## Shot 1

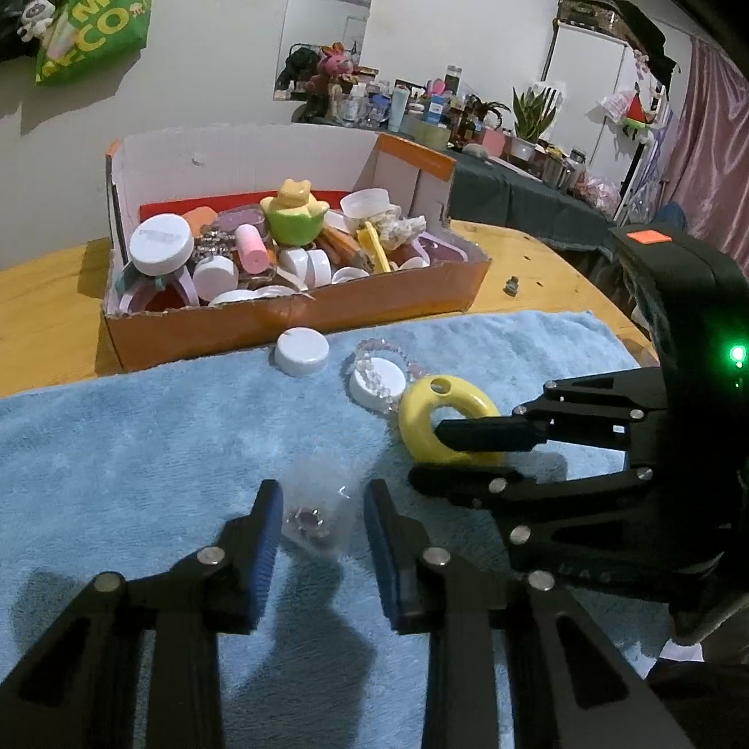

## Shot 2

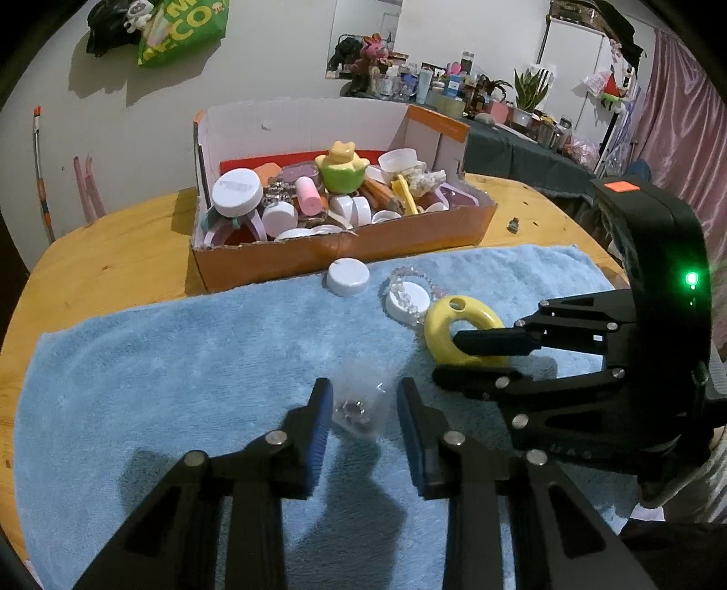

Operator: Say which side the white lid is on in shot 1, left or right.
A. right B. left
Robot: B
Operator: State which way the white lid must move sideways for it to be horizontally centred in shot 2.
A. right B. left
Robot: A
